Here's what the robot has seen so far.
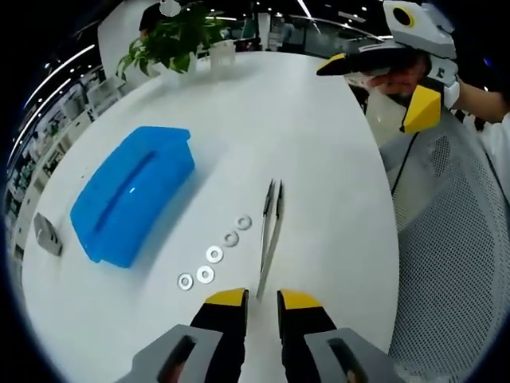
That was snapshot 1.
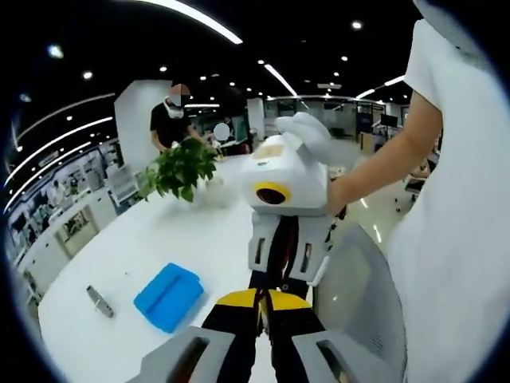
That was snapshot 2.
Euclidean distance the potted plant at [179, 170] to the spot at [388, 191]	338.9 centimetres.
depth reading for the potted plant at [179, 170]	60.1 centimetres.
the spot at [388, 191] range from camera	258.5 centimetres.
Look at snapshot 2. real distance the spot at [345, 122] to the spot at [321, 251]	636.9 centimetres.
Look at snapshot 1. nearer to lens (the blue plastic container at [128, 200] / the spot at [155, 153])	The blue plastic container at [128, 200].
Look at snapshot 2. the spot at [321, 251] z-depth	13.5 centimetres.
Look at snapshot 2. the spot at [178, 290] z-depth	36.7 centimetres.
